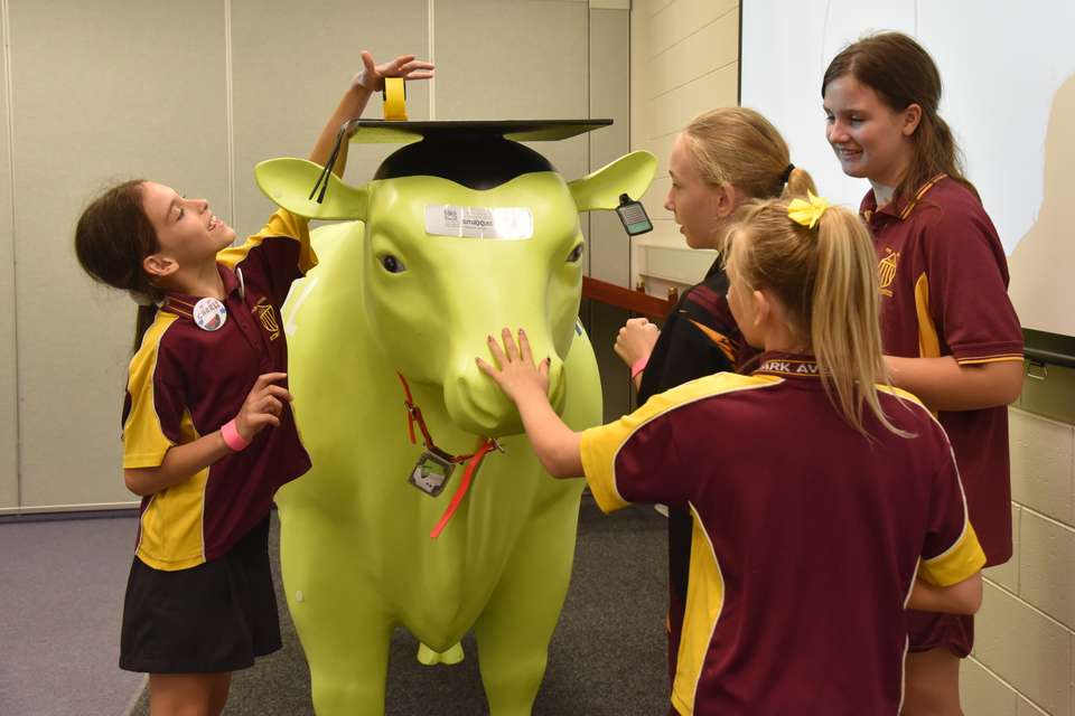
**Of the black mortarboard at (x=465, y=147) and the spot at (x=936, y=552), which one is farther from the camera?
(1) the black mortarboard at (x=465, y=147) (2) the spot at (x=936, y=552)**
(1) the black mortarboard at (x=465, y=147)

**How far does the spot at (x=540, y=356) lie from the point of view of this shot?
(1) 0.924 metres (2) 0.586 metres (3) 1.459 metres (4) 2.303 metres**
(4) 2.303 metres

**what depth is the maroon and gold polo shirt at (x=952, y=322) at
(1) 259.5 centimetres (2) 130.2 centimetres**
(1) 259.5 centimetres

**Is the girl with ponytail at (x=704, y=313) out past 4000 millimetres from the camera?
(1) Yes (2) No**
(2) No

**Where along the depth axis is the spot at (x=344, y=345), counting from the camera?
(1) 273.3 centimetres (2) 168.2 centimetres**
(1) 273.3 centimetres

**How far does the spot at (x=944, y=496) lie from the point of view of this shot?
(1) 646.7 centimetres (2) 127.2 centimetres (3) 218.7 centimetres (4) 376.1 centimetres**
(3) 218.7 centimetres

